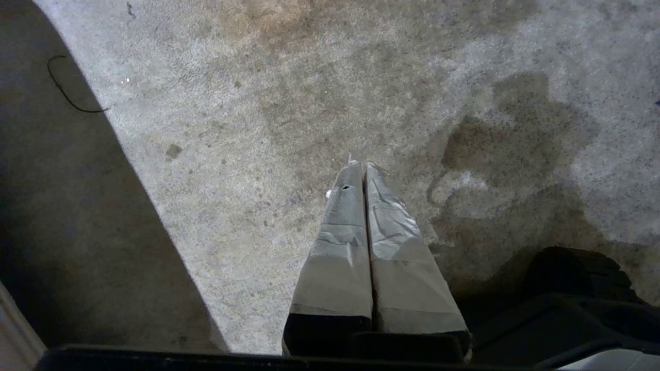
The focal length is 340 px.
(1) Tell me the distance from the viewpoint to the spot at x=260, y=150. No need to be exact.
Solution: around 0.48 meters
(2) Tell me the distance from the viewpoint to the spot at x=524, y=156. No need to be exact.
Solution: around 0.47 meters
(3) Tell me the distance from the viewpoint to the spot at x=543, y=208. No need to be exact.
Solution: around 0.49 meters
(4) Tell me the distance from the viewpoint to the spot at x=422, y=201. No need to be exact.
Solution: around 0.49 meters
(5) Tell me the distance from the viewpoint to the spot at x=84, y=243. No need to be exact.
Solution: around 0.53 meters
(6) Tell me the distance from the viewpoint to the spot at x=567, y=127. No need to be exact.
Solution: around 0.46 meters
